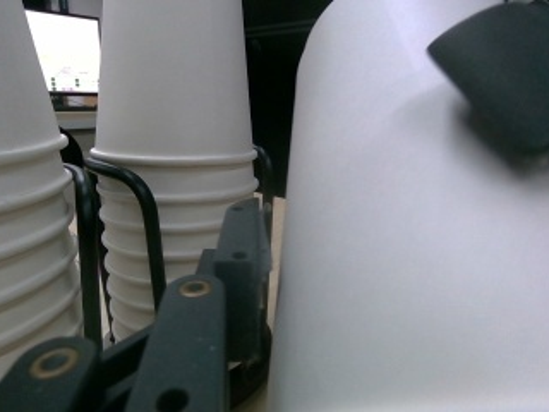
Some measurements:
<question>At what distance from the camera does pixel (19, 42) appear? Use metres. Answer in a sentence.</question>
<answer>The depth of pixel (19, 42) is 0.120 metres.</answer>
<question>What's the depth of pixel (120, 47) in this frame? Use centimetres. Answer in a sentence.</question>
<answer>In this image, the depth of pixel (120, 47) is roughly 16.2 centimetres.</answer>
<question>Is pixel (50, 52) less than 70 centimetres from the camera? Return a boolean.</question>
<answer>False</answer>
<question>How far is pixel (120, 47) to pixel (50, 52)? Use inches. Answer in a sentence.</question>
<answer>The straight-line distance between pixel (120, 47) and pixel (50, 52) is 72.2 inches.</answer>
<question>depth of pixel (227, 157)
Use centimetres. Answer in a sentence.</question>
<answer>The distance between the lens and pixel (227, 157) is 17.7 centimetres.</answer>
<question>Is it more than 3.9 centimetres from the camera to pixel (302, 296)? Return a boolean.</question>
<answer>True</answer>
